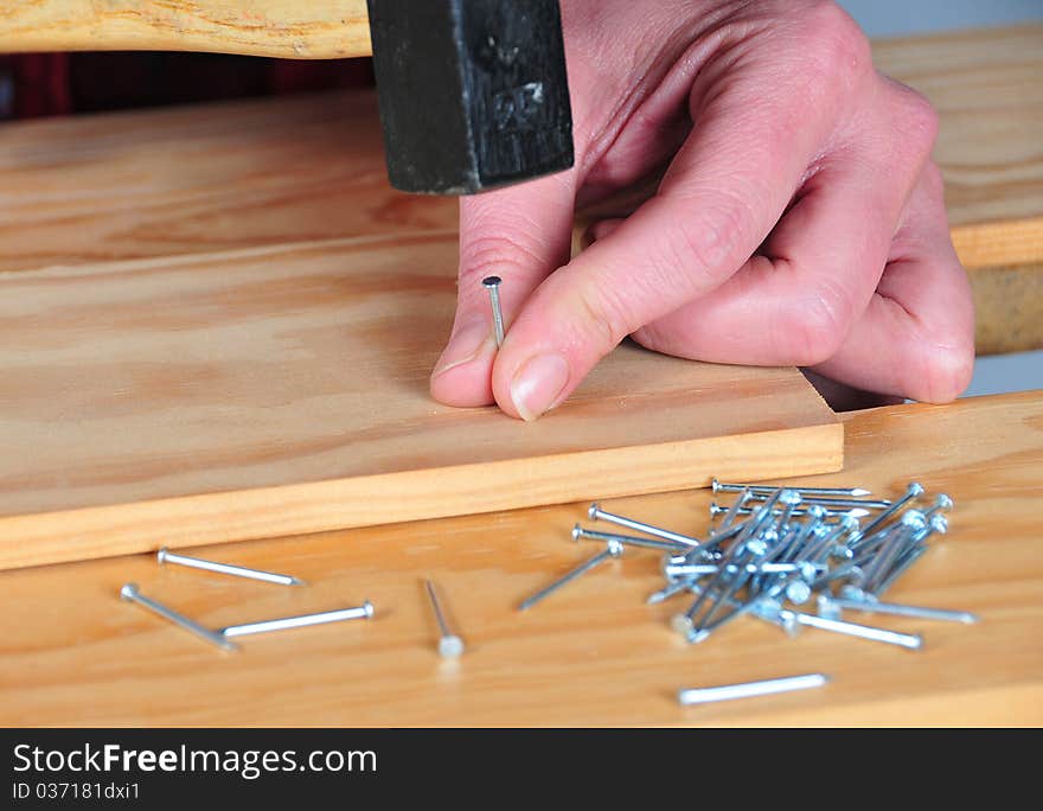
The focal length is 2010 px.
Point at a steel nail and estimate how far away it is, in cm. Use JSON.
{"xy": [300, 620], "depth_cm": 37.3}
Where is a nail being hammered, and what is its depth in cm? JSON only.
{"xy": [496, 306], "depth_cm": 42.9}
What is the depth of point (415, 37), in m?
0.367
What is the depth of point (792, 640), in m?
0.364
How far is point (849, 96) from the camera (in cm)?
47.2
